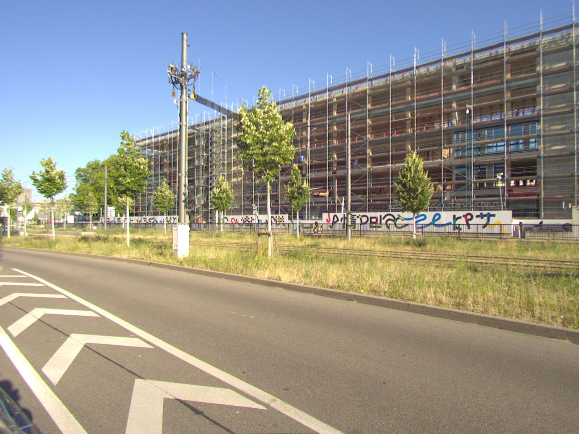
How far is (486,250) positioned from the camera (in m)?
19.1

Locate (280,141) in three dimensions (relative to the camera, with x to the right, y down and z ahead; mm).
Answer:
(-321, -2531, 12380)

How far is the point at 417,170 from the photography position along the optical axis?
24.4 m

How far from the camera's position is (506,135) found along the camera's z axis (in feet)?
127

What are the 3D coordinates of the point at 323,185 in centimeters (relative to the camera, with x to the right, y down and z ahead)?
(580, -533, 6239)

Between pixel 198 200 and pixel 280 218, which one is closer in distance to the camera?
pixel 280 218

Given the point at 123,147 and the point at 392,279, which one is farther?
the point at 123,147

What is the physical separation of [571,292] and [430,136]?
40.5m

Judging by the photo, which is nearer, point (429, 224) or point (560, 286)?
point (560, 286)

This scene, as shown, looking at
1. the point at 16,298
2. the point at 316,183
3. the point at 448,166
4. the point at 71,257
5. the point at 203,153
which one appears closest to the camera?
the point at 16,298

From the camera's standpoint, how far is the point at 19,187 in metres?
31.6

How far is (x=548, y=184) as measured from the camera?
36.8 metres

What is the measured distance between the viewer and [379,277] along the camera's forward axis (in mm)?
8670

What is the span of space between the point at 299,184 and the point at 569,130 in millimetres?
27779

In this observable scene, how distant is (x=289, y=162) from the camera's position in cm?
1258

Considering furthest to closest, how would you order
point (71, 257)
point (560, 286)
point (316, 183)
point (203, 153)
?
point (203, 153) > point (316, 183) > point (71, 257) > point (560, 286)

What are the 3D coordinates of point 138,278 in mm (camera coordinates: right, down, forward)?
(-4009, 1584, 9473)

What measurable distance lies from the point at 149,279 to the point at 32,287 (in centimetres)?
257

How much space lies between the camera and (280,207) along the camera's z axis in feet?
184

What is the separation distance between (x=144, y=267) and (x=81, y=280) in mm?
2628

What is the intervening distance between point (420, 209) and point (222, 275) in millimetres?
18077

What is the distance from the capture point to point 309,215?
52.7 m

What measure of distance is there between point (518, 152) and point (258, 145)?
1360 inches
